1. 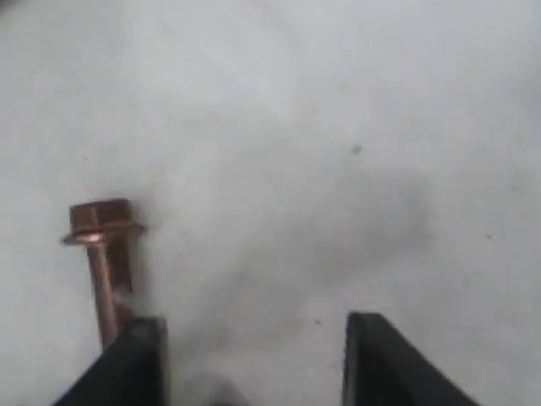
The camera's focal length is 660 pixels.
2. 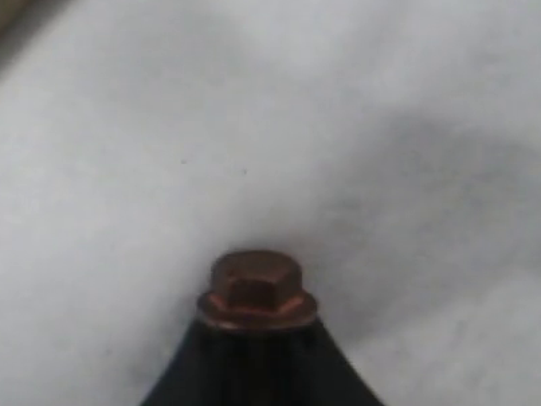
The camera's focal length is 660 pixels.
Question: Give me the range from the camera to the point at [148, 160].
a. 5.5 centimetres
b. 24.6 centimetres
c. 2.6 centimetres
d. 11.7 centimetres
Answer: d. 11.7 centimetres

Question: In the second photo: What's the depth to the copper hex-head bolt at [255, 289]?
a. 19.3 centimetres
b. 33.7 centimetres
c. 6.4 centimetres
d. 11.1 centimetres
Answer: d. 11.1 centimetres

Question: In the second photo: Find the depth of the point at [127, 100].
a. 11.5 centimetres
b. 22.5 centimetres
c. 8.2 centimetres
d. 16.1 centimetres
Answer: a. 11.5 centimetres

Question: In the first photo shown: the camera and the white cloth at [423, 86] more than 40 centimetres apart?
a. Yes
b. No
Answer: b. No

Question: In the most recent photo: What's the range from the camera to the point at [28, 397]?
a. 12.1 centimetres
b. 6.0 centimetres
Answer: a. 12.1 centimetres

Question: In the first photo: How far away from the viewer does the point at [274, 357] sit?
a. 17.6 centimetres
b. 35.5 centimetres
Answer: a. 17.6 centimetres

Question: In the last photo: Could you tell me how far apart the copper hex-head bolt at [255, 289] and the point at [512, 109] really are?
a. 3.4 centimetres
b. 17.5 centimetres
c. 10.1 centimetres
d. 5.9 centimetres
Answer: d. 5.9 centimetres

